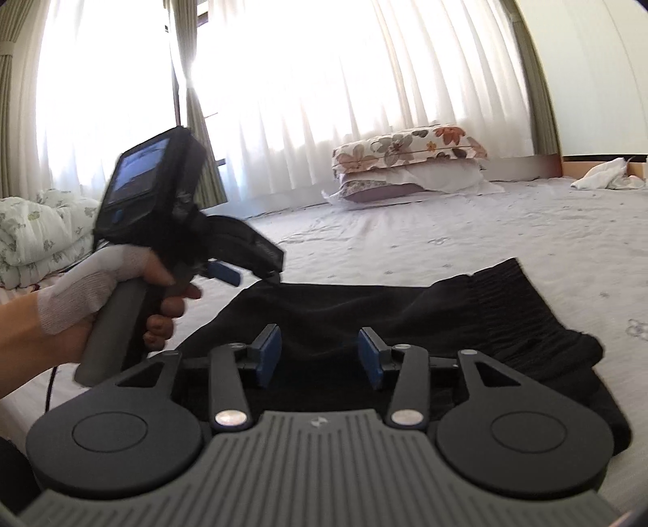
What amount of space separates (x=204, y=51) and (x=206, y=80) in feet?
0.84

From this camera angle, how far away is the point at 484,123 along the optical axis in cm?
150.7

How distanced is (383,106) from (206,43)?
1.40m

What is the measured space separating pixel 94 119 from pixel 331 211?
1344 mm

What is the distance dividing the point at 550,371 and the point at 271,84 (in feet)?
6.63

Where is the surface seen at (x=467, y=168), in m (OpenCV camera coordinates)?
(0.650, -0.388, 1.188)

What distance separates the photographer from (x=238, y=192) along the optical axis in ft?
6.42

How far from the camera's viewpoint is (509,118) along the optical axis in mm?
1455

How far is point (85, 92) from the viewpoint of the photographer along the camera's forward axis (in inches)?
39.99

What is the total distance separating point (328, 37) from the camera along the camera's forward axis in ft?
5.08

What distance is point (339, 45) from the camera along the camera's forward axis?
1.55 m

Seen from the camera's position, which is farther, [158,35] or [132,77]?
[158,35]

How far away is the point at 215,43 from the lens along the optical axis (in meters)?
1.69

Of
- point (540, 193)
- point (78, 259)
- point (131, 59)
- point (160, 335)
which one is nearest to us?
point (160, 335)

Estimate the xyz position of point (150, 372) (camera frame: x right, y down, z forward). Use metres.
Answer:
(-0.050, 0.034, 0.075)

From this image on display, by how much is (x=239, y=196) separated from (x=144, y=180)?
1.86 metres

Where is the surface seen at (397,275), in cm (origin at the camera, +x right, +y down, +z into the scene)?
(10.7, 2.6, 41.2)

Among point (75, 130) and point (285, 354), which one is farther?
point (75, 130)

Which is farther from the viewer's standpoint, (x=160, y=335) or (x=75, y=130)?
(x=75, y=130)

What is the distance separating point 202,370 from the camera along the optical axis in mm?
84

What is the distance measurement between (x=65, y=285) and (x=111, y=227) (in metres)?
0.06

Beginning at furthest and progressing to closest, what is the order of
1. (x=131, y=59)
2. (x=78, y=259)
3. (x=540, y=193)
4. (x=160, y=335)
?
(x=131, y=59), (x=540, y=193), (x=78, y=259), (x=160, y=335)

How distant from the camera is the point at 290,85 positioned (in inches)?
66.38
